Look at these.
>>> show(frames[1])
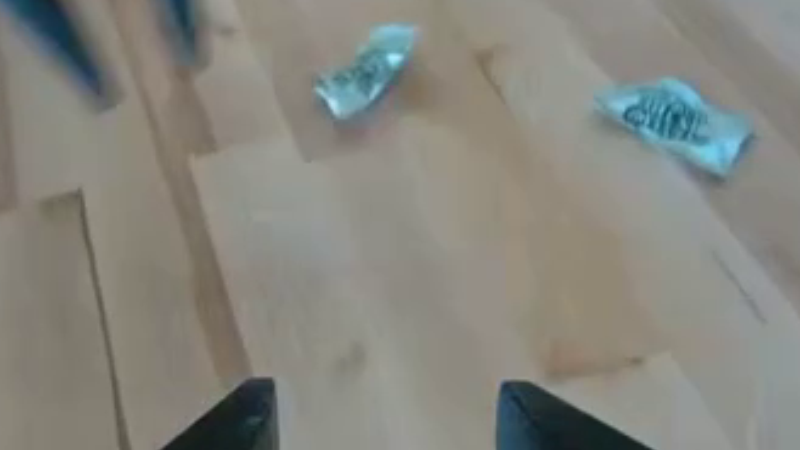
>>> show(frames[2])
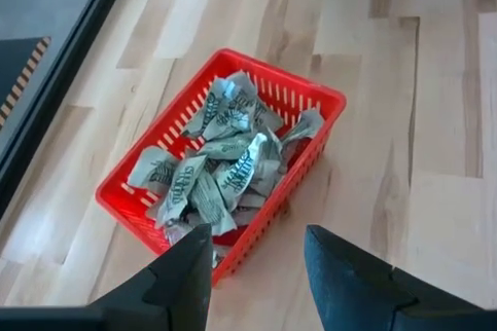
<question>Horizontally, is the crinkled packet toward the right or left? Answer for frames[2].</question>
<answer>left</answer>
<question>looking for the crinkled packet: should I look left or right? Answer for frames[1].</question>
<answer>right</answer>
